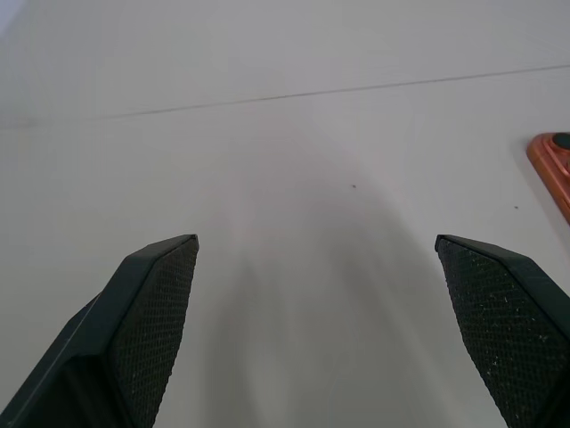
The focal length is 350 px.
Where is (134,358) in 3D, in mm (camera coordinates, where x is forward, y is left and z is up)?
(62, 27, -25)

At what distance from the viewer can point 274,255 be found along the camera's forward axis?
0.139 meters

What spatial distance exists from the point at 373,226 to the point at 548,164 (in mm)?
91

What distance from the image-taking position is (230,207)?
154 millimetres

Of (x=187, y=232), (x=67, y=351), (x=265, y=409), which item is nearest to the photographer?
(x=67, y=351)

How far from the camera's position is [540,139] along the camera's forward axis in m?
0.168

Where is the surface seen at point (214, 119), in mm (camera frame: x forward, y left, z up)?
(191, 38, 53)

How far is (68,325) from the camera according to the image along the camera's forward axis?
0.062 metres

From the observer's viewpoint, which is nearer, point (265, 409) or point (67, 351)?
point (67, 351)

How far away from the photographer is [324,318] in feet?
0.402

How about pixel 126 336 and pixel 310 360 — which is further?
pixel 310 360

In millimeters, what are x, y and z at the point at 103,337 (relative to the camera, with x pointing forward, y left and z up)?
(57, 29, -20)

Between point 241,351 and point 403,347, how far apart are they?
52mm

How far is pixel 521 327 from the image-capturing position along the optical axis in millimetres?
66

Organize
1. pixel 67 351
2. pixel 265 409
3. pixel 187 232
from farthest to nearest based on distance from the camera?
1. pixel 187 232
2. pixel 265 409
3. pixel 67 351

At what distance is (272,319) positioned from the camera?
4.86 inches

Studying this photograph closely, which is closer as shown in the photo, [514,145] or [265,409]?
[265,409]

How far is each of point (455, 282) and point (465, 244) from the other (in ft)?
0.035

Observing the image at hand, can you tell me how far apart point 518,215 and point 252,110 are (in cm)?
13.8

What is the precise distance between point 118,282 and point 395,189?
12.2 centimetres

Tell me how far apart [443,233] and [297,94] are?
11.1cm

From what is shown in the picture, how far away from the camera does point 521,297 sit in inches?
2.60

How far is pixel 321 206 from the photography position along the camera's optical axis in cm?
15.2
